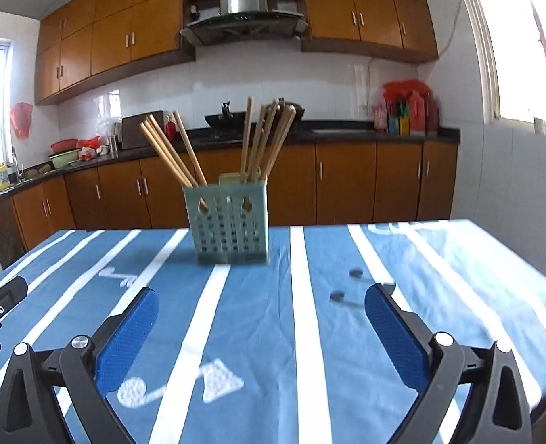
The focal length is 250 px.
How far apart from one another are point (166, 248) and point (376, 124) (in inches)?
79.64

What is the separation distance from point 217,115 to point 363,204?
1.170 meters

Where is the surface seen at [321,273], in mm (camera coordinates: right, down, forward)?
(79, 85, 401)

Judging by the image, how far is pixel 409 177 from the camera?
1.585 metres

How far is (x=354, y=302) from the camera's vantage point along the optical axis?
1.073ft

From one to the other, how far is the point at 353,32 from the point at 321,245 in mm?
1761

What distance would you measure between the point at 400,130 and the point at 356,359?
2.058 metres

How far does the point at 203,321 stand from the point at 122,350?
0.249 metres

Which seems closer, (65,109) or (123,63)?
(123,63)

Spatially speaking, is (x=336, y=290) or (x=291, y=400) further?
(x=336, y=290)

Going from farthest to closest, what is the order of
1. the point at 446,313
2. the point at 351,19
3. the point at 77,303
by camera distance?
the point at 351,19
the point at 77,303
the point at 446,313

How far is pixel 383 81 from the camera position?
1.846 meters

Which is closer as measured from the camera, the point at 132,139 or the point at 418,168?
the point at 418,168

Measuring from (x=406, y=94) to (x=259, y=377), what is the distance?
7.104ft

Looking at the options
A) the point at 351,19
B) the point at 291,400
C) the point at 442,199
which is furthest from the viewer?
the point at 442,199

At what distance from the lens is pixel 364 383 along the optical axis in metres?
0.205

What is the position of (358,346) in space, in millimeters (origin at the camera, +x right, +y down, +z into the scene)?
(101, 145, 253)

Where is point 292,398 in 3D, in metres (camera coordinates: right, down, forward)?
(0.021, 0.173, 0.198)

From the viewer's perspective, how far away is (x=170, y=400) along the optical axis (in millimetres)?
189

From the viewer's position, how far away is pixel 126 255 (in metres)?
0.469

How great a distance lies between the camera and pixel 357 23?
4.405 feet

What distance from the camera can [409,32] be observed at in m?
1.343

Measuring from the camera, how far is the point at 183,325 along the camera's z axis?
0.968 feet
